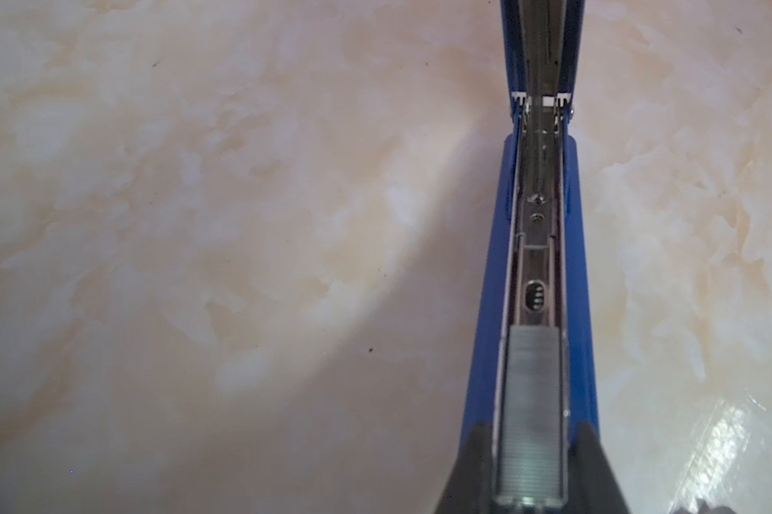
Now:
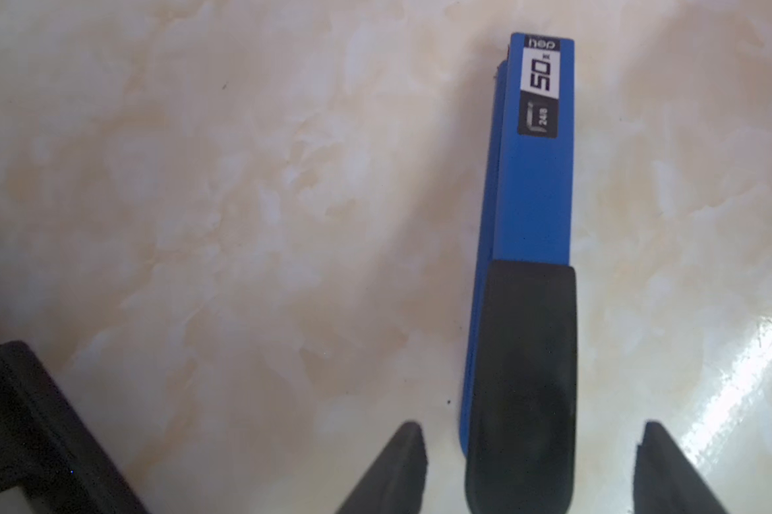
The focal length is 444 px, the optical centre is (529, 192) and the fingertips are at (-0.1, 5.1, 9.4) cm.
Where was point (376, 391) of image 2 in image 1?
[290, 342]
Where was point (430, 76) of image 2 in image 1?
[360, 59]
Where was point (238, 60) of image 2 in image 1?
[173, 43]
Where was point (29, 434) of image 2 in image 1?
out of view
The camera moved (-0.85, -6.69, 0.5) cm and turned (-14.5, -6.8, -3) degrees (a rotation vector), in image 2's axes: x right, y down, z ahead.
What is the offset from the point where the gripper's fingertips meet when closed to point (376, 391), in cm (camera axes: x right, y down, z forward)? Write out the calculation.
Match in image 1: (290, 342)
Lens distortion: small
With the camera's turn undone = (290, 342) rotated by (14.5, 6.8, 3) degrees = (359, 210)
Disparity in y = 210 - 391 = -181 px
Pixels from centre = 210 - 192 = 18 px
Depth = (focal length × move down - pixels from centre × move ahead) / disparity = (444 × (-6.69) - 18 × 0.5) / (-181) = (-2970.36 - 9) / (-181) = -2979.36 / (-181) = 16.5 cm
Right of the camera ≈ -5.7 cm
Down from the camera ≈ 6.9 cm
From the fingertips = (right, down, depth) - fingertips = (-5.7, 6.9, 16.5) - (-0.1, 5.1, 9.4) = (-5.6, 1.8, 7.1) cm
Would the fingertips close on that exact spot? no
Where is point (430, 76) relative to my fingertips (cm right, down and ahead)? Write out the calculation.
Match in image 1: (360, 59)
Lens distortion: small
With the camera's turn undone = (360, 59) rotated by (14.5, 6.8, 3) degrees = (413, -77)
Disparity in y = -77 - 76 = -153 px
Pixels from centre = -77 - 192 = -269 px
Depth = (focal length × move down - pixels from centre × move ahead) / disparity = (444 × (-6.69) - (-269) × 0.5) / (-153) = (-2970.36 - (-134.5)) / (-153) = -2835.86 / (-153) = 18.5 cm
Right of the camera ≈ -4.2 cm
Down from the camera ≈ -4.6 cm
From the fingertips = (right, down, depth) - fingertips = (-4.2, -4.6, 18.5) - (-0.1, 5.1, 9.4) = (-4.1, -9.7, 9.1) cm
Would the fingertips close on that exact spot? no
